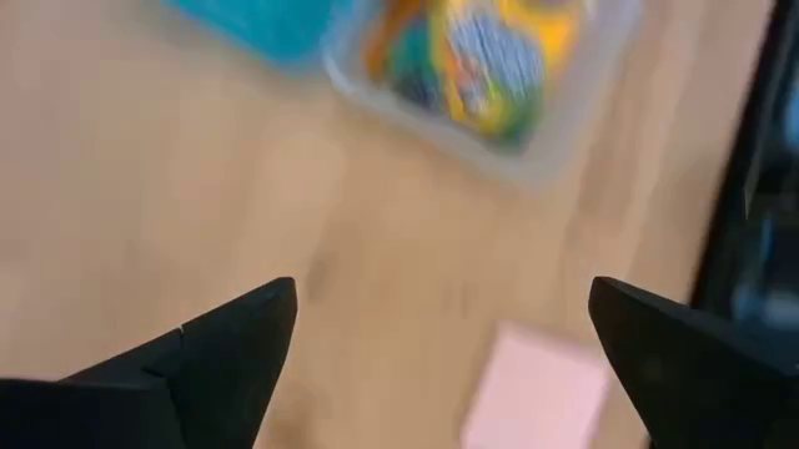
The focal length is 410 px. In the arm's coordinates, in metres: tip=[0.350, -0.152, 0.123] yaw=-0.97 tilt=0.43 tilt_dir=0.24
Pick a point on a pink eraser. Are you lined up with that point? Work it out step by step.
Pink eraser: pixel (537, 405)
Spot straight below the gripper: (390, 275)
Offset right in the image: about 0.081 m
Offset up in the image: about -0.073 m
Image right, in the arm's axes = (cos(yaw), sin(yaw)) = (cos(-0.97), sin(-0.97)) = (0.565, -0.825)
Image up, in the arm's axes = (-sin(yaw), cos(yaw)) = (0.825, 0.565)
Move = offset right * image right + offset up * image up = 0.081 * (0.565, -0.825) + (-0.073) * (0.825, 0.565) = (-0.014, -0.108) m
Target = tip + move = (0.350, -0.152) + (-0.014, -0.108) = (0.336, -0.260) m
Distance to move = sqrt((-0.014)^2 + (-0.108)^2) = 0.109 m
Lined up (within 0.02 m)? 0.109 >= 0.02, so no
